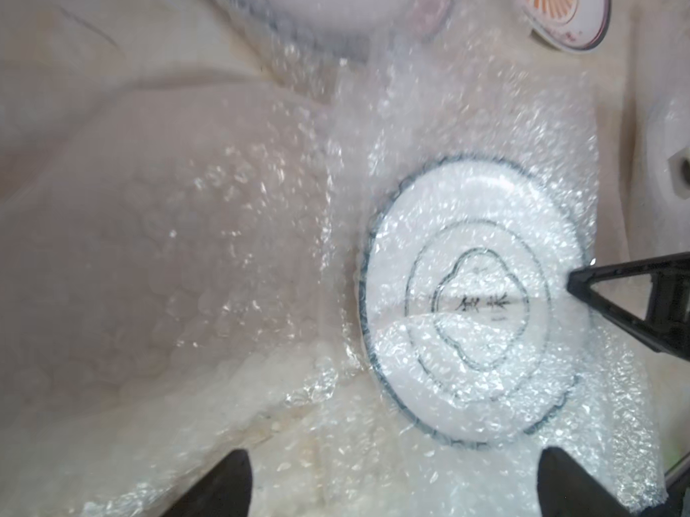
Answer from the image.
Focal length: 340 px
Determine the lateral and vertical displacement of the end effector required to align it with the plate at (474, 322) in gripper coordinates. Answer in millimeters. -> Move the gripper 57 millimeters right and 46 millimeters down.
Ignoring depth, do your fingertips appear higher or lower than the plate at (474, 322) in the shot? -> The fingertips are lower in the shot.
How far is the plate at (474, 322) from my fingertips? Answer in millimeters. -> 154 millimeters in a straight line.
